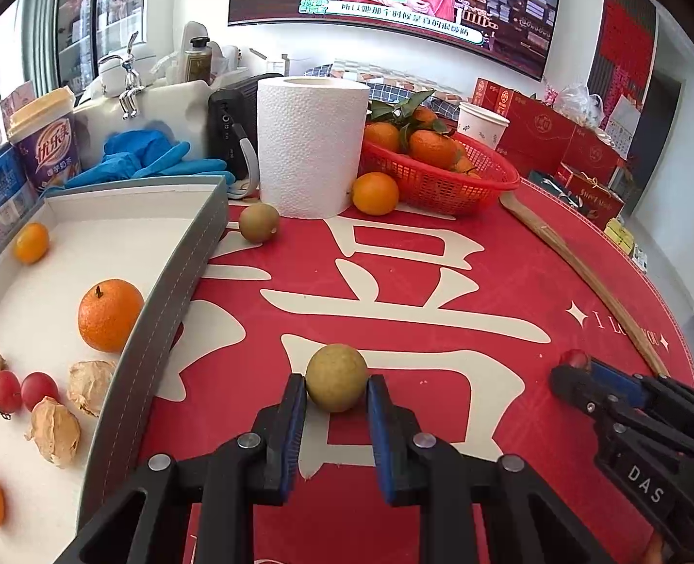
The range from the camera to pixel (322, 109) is 16.2 cm.
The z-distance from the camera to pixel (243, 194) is 22.2 cm.
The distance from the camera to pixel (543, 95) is 130.7 cm.
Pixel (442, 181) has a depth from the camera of 20.5 cm.
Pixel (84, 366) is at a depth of 8.4 cm.
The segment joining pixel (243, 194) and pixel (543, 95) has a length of 205.6 cm.
